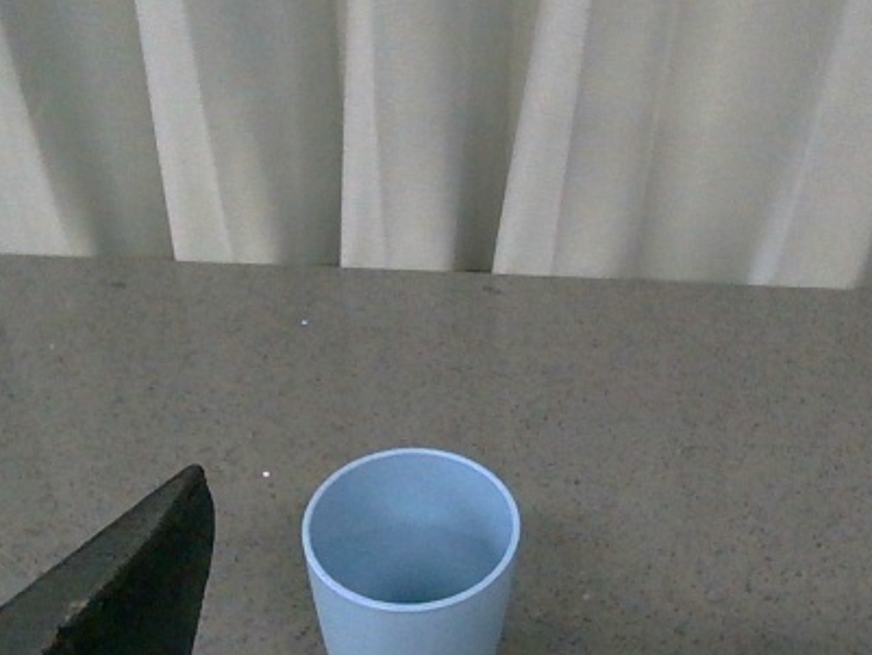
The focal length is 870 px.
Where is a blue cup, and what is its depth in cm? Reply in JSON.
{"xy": [412, 532], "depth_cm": 36.8}
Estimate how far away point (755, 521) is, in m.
0.462
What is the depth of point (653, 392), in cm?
55.7
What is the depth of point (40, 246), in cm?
67.0
